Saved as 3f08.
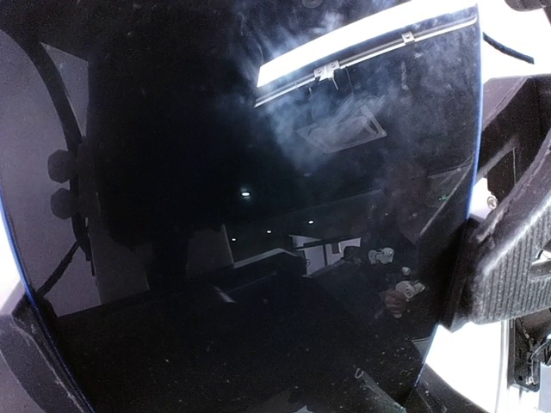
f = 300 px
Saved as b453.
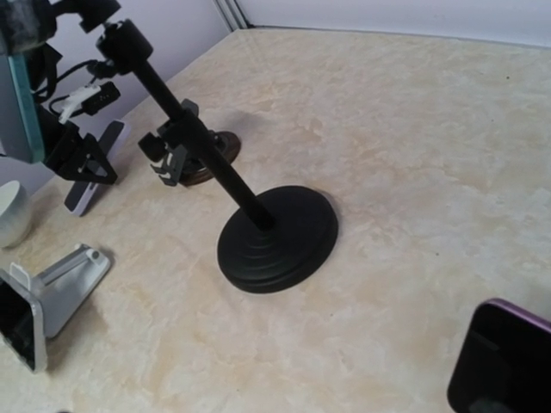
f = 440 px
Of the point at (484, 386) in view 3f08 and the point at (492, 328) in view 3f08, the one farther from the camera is the point at (492, 328) in view 3f08.
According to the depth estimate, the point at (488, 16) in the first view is 11.3 in from the camera.
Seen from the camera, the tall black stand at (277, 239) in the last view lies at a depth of 14.3 in.
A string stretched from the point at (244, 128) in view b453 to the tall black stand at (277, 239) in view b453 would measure 9.4 in.
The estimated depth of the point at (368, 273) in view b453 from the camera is 12.8 in.
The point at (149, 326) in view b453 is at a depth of 15.1 in.
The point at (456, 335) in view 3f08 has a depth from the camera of 11.3 in.
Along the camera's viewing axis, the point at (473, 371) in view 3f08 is 10.2 in out.
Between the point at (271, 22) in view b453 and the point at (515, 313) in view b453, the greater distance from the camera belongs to the point at (271, 22) in view b453.
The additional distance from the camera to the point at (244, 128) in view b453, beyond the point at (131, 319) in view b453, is 6.3 in.
